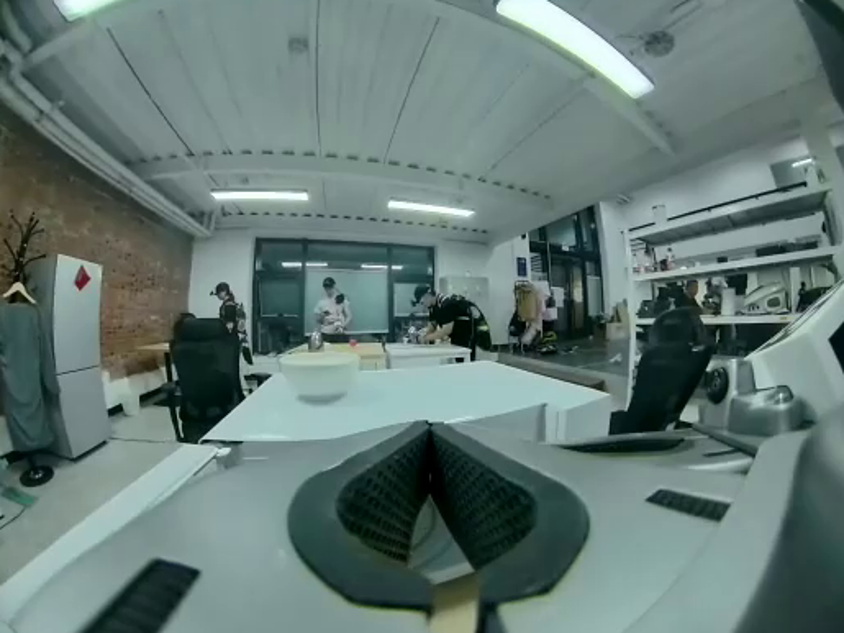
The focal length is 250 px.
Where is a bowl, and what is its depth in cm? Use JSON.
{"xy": [320, 368], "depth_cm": 27.0}
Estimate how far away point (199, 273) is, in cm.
335.9
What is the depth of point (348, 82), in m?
1.50
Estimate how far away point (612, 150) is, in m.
2.12
